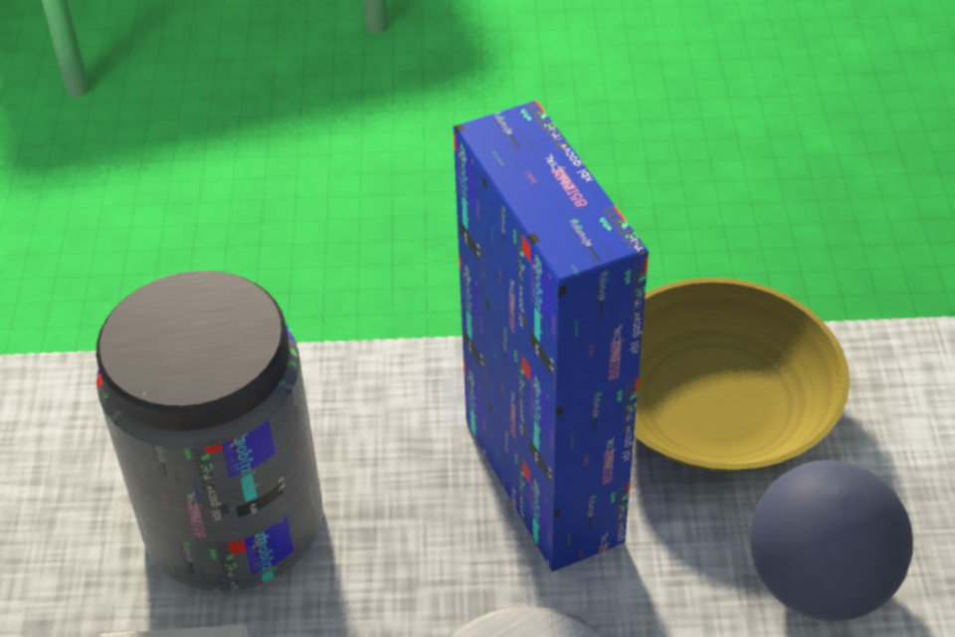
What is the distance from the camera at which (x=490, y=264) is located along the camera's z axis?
632 millimetres

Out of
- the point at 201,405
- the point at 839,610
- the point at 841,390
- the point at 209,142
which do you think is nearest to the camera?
the point at 201,405

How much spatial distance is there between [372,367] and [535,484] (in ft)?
0.450

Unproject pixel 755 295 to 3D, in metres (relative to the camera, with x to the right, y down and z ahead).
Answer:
(0.135, -0.011, 0.773)

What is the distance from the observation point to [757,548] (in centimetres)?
65.8

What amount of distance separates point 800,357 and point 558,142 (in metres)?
0.212

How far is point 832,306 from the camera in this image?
168.4 cm

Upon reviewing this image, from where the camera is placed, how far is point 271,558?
682mm

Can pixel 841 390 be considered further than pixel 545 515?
Yes

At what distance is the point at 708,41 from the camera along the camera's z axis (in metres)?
1.990

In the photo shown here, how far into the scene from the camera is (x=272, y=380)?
0.620m

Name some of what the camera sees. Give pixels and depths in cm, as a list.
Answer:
- ball (832, 540): 63.4 cm
- bowl (735, 375): 76.6 cm

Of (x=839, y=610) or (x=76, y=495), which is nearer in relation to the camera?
(x=839, y=610)

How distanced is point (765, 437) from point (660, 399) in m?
0.053

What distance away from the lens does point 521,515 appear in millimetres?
714

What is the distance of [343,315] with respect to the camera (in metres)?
1.691

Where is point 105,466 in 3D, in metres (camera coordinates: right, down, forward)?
(-0.173, 0.069, 0.743)

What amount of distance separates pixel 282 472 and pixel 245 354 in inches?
2.31
